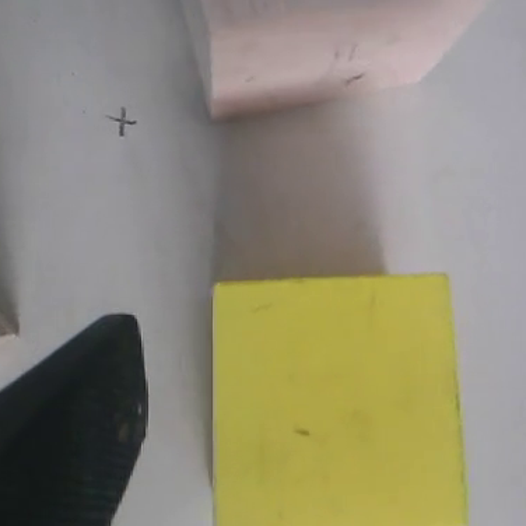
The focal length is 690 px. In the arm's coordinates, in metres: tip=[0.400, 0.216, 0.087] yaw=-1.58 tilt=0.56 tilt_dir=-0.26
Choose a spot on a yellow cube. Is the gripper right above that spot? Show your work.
Yellow cube: at (340, 434)
Spot straight below the gripper: (322, 343)
Gap right in the image ≈ 0.005 m
Gap up in the image ≈ -0.021 m
Image right, in the arm's axes = (cos(yaw), sin(yaw)) = (cos(-1.58), sin(-1.58)) = (-0.009, -1.000)
Image up, in the arm's axes = (-sin(yaw), cos(yaw)) = (1.000, -0.009)
Move = gap right × image right + gap up × image up = 0.005 × (-0.009, -1.000) + (-0.021) × (1.000, -0.009) = (-0.021, -0.005) m
New position = tip + move = (0.400, 0.216) + (-0.021, -0.005) = (0.379, 0.211) m
Distance to move = √((-0.021)² + (-0.005)²) = 0.022 m
Lined up (within 0.02 m)? 0.022 ≥ 0.02, so no
